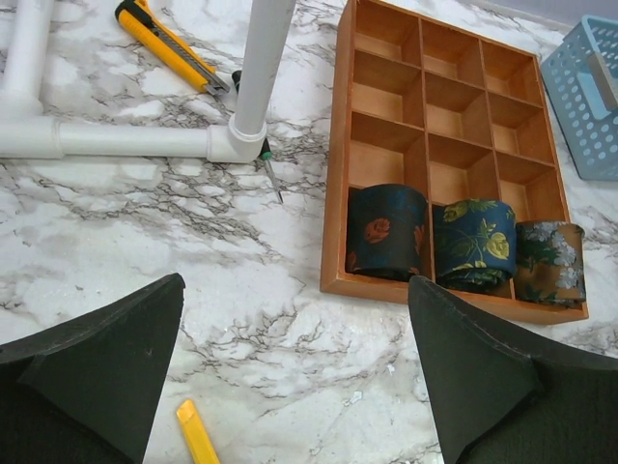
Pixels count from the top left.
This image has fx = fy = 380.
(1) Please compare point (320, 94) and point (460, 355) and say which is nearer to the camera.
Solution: point (460, 355)
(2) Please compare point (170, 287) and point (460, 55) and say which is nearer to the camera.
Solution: point (170, 287)
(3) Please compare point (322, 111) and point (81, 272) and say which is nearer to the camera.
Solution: point (81, 272)
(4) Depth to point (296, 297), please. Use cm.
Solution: around 34 centimeters
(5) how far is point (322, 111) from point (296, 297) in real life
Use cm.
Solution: around 21 centimeters
